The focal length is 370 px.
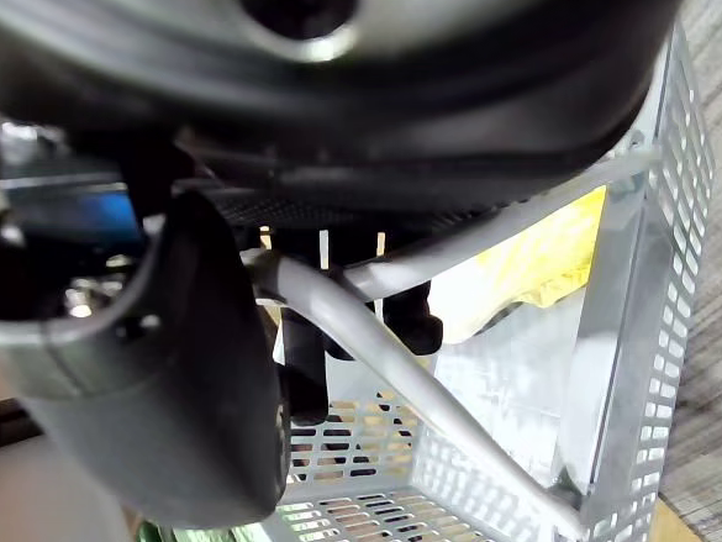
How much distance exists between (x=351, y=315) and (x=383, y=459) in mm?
298

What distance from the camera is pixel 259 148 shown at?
5.0 centimetres

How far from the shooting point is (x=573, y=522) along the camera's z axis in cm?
12.5

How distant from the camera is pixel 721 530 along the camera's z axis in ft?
1.639

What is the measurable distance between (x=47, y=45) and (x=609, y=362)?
0.513ft

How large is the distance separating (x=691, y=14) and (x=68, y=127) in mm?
887

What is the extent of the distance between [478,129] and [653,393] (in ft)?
0.550

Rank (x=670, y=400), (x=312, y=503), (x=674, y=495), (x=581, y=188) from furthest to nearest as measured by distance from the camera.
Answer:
(x=674, y=495) → (x=312, y=503) → (x=670, y=400) → (x=581, y=188)

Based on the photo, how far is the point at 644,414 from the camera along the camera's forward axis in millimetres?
151

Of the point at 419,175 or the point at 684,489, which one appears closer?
the point at 419,175

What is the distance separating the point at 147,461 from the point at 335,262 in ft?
0.197

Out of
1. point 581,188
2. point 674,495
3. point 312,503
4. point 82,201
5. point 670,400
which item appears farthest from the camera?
point 674,495

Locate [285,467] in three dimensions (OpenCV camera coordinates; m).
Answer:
(-0.017, 0.044, 0.081)

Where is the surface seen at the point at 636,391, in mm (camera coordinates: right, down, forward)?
(104, 46, 138)

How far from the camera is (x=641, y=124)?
0.138 meters

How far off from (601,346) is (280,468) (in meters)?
0.114

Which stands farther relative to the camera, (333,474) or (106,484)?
(333,474)

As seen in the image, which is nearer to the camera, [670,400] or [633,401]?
[633,401]

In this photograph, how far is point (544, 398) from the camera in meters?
0.298

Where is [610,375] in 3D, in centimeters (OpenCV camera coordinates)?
(8.5, 3.6, 12.6)

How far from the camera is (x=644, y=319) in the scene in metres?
0.138

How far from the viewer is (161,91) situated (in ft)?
0.141

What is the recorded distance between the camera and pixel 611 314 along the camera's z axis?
13.0cm
